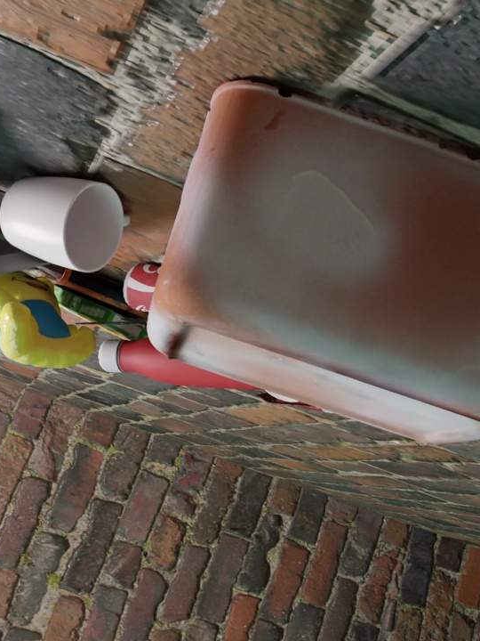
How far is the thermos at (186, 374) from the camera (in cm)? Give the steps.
Edges: (97, 356), (256, 388)
True size parallel to the image plane ≈ 20.4 cm
Size in pixels = √((256 - 97)² + (388 - 356)²) = 162 px
Focal length ≈ 820 px
Distance = focal length × true size / size in pixels = 820 × 20.4 / 162 = 103.3 cm
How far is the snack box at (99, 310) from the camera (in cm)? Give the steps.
Edges: (56, 297), (147, 335)
True size parallel to the image plane ≈ 14.0 cm
Size in pixels = √((147 - 56)² + (335 - 297)²) = 99 px
Distance = focal length × true size / size in pixels = 820 × 14.0 / 99 = 116.0 cm
